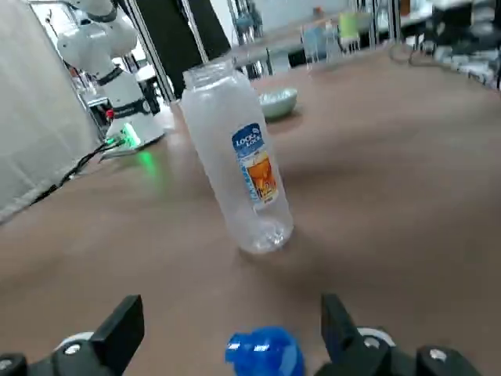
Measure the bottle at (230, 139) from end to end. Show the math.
Actual size: about 24.2 cm
Edge pixels: (208, 64), (264, 252)
Size in pixels = sqrt((264 - 208)^2 + (252 - 64)^2) = 196 px
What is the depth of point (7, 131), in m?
0.864
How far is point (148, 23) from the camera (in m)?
1.889
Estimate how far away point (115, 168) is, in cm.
94.4
